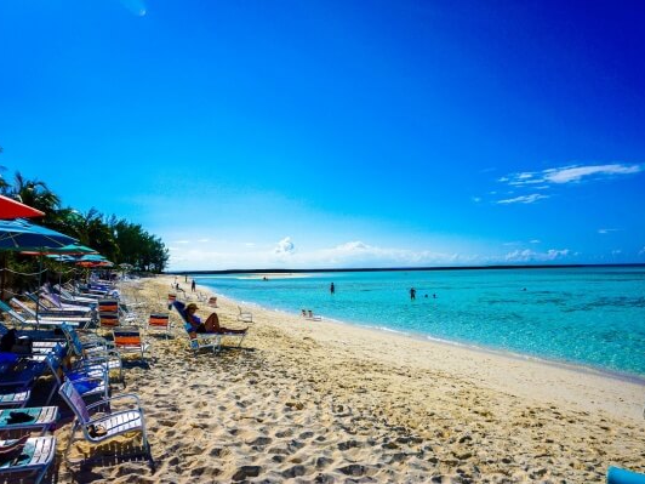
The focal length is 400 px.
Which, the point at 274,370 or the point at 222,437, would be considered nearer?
the point at 222,437

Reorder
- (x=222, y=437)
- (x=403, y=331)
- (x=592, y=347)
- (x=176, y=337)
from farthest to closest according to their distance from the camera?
(x=403, y=331) > (x=592, y=347) > (x=176, y=337) > (x=222, y=437)

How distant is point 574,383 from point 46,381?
1201 centimetres

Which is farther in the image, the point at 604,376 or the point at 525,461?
the point at 604,376

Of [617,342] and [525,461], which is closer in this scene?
[525,461]

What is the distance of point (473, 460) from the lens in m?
4.57

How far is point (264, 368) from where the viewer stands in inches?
317

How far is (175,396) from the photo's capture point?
5.88 meters

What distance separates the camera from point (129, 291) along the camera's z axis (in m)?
29.4

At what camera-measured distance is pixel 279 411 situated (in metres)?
5.51

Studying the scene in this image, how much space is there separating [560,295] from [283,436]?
5223cm

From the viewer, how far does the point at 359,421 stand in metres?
5.40

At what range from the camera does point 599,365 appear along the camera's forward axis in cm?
1369

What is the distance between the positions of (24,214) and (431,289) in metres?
65.6

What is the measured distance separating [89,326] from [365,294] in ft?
151

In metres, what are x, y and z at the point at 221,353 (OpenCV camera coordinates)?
(-2.28, 2.52, 9.14)

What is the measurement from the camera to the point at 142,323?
13.3 metres

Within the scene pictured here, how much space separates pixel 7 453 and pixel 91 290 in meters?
22.3

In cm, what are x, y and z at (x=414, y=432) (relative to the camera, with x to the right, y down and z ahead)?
(119, 247, 522)

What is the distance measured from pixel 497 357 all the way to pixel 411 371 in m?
6.47

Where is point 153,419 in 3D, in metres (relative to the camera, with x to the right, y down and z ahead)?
(-2.08, 2.18, 5.00)

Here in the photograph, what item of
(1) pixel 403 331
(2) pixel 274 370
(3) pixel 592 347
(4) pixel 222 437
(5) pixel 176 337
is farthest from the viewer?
(1) pixel 403 331

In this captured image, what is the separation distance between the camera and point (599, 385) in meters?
10.8
